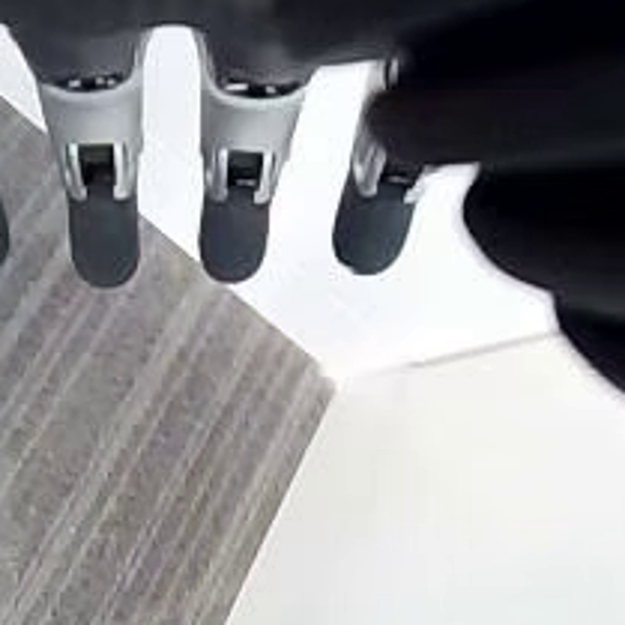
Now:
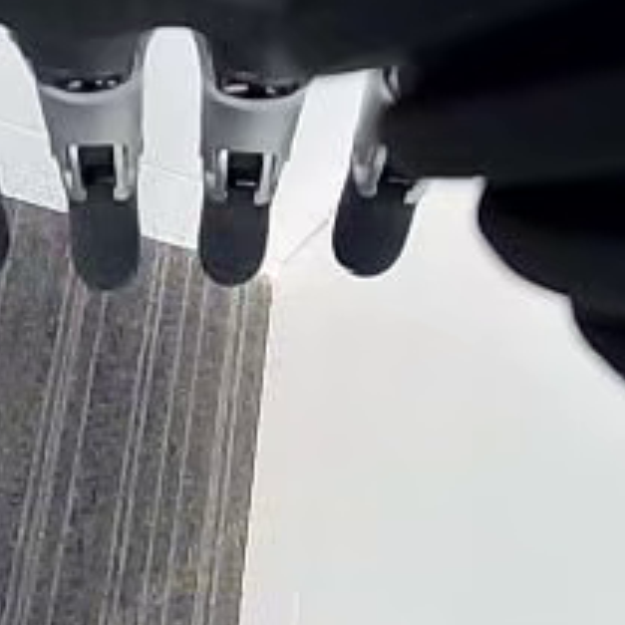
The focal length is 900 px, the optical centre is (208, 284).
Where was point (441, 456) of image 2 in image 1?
[475, 608]
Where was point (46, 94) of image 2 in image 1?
on the gripper
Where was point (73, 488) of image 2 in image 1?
[110, 497]
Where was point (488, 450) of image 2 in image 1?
[528, 622]
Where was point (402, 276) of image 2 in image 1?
[478, 440]
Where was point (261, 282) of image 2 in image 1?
[322, 380]
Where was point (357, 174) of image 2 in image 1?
on the gripper
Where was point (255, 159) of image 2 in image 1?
on the gripper
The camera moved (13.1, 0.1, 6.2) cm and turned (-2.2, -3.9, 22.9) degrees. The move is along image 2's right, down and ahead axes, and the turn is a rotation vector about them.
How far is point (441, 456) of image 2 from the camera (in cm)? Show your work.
In image 1: (475, 608)
Lens distortion: small
With the camera's turn undone = (475, 608) rotated by (2.2, 3.9, -22.9) degrees = (640, 436)
Shift in x = 640 - 441 = 199 px
Pixels from centre = 640 - 208 = 432 px
Depth = (focal length · move right - pixels from centre · move ahead) / shift = (900 · 13.1 - 432 · 6.2) / 199 = (11790 - 2678.4) / 199 = 9111.6 / 199 = 45.8 cm
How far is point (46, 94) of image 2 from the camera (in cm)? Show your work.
In image 1: it moves with the camera, so can't triangulate
Depth by eye ≈ 14.1 cm
